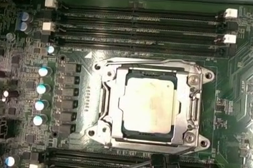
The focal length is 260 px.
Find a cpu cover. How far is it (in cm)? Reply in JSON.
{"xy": [195, 101], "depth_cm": 20.9}
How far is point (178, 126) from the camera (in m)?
0.207
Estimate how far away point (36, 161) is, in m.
0.206
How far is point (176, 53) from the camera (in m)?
0.218
